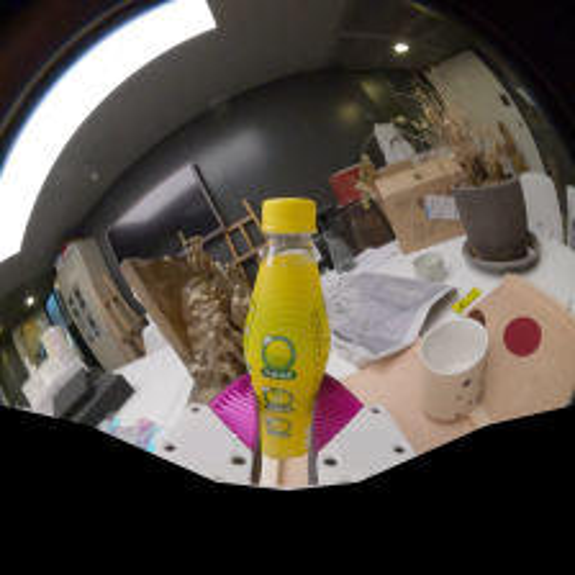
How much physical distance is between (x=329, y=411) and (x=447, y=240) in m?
0.790

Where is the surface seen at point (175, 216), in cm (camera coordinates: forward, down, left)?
(217.3, -76.9, 123.5)

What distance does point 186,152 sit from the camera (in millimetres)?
2041

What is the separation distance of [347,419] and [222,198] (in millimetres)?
2477

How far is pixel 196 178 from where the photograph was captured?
6.796 ft

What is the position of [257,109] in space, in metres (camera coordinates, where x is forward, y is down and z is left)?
(1.942, -2.032, 0.343)

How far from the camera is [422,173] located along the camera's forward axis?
58.5 cm

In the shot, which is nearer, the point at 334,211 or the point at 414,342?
the point at 414,342

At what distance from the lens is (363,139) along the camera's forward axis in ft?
6.835

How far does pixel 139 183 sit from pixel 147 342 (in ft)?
6.310

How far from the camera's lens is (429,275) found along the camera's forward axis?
45.8 centimetres

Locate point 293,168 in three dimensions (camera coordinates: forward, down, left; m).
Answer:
(2.169, -1.268, -0.064)

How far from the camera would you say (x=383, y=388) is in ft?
0.991

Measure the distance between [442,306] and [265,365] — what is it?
43.5 cm

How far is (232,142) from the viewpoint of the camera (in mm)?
2053

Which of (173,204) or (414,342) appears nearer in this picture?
(414,342)

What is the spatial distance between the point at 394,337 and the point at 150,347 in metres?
1.867

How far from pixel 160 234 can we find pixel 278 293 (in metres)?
2.630

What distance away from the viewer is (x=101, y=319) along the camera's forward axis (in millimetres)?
2102

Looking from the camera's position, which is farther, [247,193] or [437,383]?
[247,193]

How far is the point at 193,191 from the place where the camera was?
2110 millimetres

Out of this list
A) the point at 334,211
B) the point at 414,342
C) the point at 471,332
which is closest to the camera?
the point at 471,332

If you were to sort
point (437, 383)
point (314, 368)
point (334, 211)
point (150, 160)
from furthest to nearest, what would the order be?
point (150, 160) > point (334, 211) > point (437, 383) > point (314, 368)
